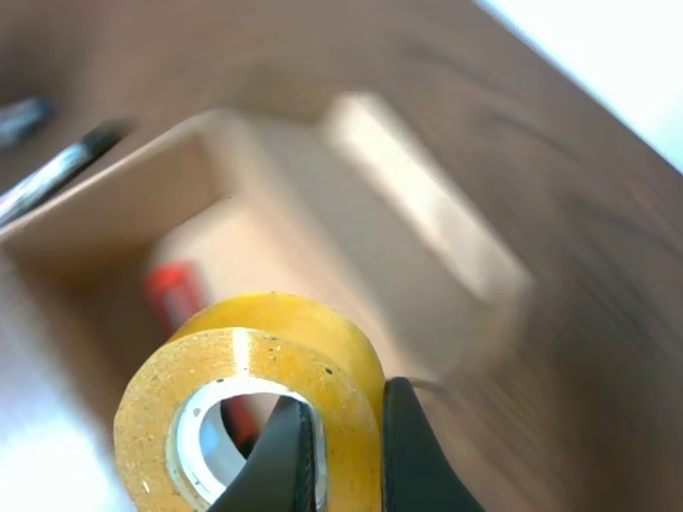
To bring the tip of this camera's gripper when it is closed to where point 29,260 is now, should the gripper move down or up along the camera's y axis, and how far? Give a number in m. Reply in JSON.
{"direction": "up", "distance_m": 0.032}

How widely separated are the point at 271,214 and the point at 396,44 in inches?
7.80

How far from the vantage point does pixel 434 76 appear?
1.332 feet

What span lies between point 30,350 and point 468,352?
0.301m

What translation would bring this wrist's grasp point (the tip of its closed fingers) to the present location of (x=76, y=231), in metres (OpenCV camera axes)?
(-0.151, -0.049, 0.167)

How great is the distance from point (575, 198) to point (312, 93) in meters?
0.239

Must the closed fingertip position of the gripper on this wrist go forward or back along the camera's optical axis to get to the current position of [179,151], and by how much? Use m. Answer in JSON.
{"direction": "forward", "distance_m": 0.171}

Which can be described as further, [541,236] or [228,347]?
[541,236]

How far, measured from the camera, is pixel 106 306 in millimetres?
321

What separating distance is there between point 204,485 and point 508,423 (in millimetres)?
280

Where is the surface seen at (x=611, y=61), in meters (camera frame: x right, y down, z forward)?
(0.227, -0.164, 0.380)

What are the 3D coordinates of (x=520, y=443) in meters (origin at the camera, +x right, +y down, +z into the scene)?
(0.125, 0.131, 0.320)

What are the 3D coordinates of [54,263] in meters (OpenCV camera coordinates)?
(-0.169, 0.005, 0.274)

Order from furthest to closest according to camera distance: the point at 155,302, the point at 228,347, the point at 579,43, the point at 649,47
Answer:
the point at 579,43, the point at 649,47, the point at 155,302, the point at 228,347

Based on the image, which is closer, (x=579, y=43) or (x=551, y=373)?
(x=551, y=373)

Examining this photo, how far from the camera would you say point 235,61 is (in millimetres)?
391

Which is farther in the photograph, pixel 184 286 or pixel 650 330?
pixel 650 330

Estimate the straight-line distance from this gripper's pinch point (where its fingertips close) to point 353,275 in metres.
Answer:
0.251

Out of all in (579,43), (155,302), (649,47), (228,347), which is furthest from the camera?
(579,43)

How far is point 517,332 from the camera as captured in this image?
1.127ft

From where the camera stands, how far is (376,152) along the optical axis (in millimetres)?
366

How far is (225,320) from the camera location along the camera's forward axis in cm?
8.7

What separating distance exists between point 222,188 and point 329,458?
283mm

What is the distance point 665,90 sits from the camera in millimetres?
362

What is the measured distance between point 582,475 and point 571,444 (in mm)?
21

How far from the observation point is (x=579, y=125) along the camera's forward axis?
1.328ft

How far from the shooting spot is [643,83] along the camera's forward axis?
1.217 ft
